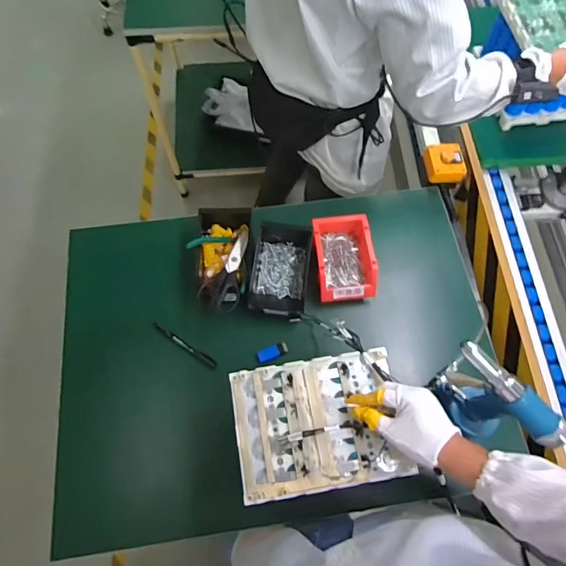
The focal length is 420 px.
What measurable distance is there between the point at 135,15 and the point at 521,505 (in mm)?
1541

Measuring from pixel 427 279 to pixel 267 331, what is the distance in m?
0.368

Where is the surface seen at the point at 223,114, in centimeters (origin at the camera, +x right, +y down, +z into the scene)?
(-25.0, -71.1, 178.5)

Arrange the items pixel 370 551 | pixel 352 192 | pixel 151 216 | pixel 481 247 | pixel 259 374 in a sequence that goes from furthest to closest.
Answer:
pixel 151 216 > pixel 352 192 > pixel 481 247 > pixel 259 374 > pixel 370 551

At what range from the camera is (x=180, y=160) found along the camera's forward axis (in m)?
1.802

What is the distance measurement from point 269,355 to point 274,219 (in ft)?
0.894

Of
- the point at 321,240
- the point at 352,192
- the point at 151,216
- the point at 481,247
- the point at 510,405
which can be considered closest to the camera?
the point at 510,405

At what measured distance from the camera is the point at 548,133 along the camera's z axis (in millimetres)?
1013

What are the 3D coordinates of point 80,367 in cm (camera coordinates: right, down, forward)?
(-37.5, 15.7, 78.8)

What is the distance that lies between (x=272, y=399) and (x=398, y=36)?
1.965 ft

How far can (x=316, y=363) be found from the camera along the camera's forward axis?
647 mm

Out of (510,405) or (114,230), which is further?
(114,230)

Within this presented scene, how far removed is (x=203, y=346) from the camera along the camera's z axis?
0.807 meters

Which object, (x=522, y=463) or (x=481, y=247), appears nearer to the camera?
(x=522, y=463)

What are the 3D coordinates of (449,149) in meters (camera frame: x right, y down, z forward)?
(0.379, -0.303, 0.965)

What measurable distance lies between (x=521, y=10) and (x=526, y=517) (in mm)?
1013

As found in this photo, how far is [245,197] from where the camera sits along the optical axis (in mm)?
2104

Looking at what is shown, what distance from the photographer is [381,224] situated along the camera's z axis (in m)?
0.954

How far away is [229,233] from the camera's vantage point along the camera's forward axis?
2.916ft

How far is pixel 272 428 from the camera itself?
61.4cm

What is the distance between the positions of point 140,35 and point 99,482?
3.800 feet

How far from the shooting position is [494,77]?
0.736 meters

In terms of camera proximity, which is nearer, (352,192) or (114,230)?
(114,230)
